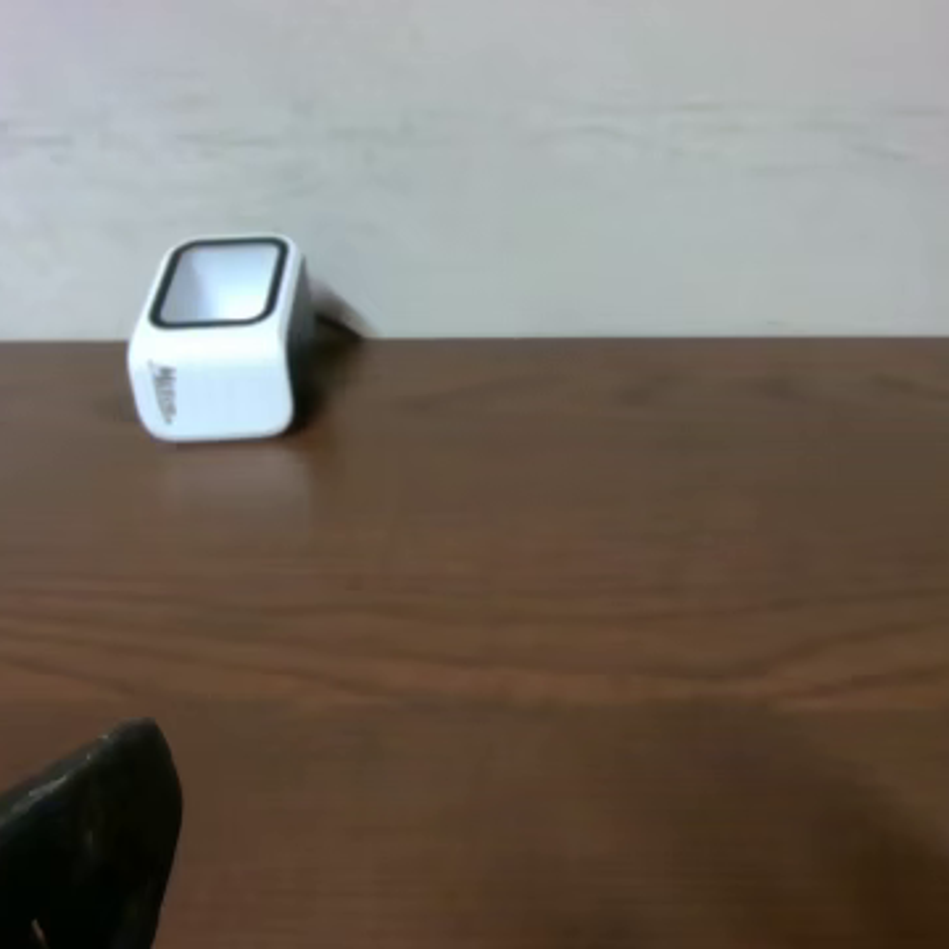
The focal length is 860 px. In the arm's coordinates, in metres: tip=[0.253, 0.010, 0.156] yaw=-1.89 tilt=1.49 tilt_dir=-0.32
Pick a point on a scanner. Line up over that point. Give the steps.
Scanner: at (220, 336)
Spot straight below the gripper: below the image
Gap right in the image ≈ -0.198 m
Gap up in the image ≈ 0.358 m
Image right, in the arm's axes = (cos(yaw), sin(yaw)) = (cos(-1.89), sin(-1.89)) = (-0.314, -0.949)
Image up, in the arm's axes = (-sin(yaw), cos(yaw)) = (0.949, -0.314)
Move = gap right × image right + gap up × image up = -0.198 × (-0.314, -0.949) + 0.358 × (0.949, -0.314) = (0.402, 0.075) m
Target = tip + move = (0.253, 0.010) + (0.402, 0.075) = (0.655, 0.085) m
Distance to move = √(0.402² + 0.075²) = 0.409 m
Lined up before the move (within 0.02 m)? 0.409 ≥ 0.02, so no
